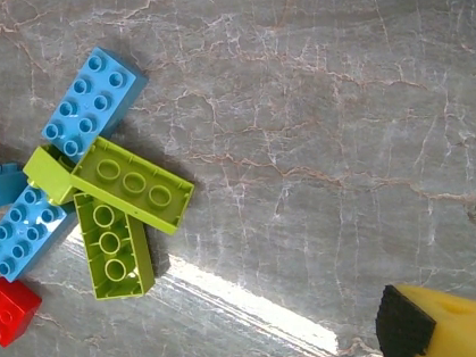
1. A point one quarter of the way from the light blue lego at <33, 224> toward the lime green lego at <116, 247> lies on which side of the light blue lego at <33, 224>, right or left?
right
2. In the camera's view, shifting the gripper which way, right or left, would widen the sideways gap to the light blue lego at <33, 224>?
right
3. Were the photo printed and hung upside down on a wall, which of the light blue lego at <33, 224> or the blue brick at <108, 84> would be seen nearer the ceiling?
the light blue lego
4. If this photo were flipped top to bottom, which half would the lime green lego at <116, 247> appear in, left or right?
left
